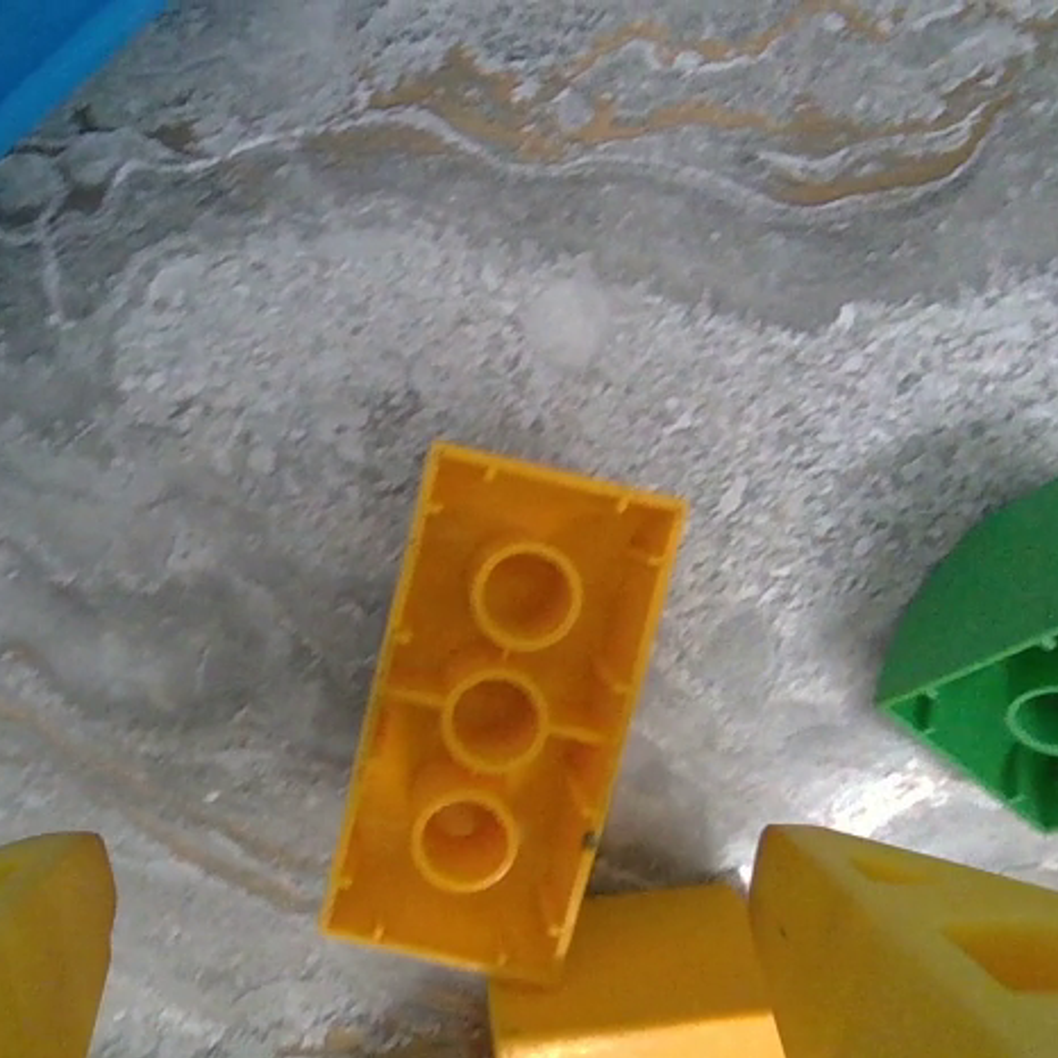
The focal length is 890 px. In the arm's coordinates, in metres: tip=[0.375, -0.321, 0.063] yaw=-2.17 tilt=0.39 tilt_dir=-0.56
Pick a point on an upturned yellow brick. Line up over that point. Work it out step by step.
Upturned yellow brick: at (500, 716)
Spot straight below the gripper: (430, 817)
Gap right in the picture: about 0.009 m
Gap up in the picture: about 0.012 m
Picture right, in the arm's axes = (cos(yaw), sin(yaw)) = (cos(-2.17), sin(-2.17)) = (-0.564, -0.826)
Picture up, in the arm's axes = (-sin(yaw), cos(yaw)) = (0.826, -0.564)
Move = gap right * picture right + gap up * picture up = 0.009 * (-0.564, -0.826) + 0.012 * (0.826, -0.564) = (0.005, -0.014) m
Goal = tip + move = (0.375, -0.321) + (0.005, -0.014) = (0.380, -0.335) m
Length of the move = sqrt(0.005^2 + (-0.014)^2) = 0.015 m
Lined up to begin with (within 0.02 m)? 0.015 < 0.02, so yes
